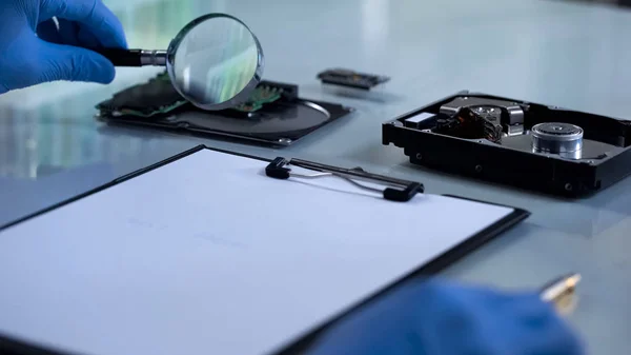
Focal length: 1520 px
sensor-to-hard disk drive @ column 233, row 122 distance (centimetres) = 91
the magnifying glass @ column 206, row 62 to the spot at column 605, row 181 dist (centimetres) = 24
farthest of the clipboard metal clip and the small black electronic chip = small black electronic chip
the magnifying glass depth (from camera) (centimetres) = 88
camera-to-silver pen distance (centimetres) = 67
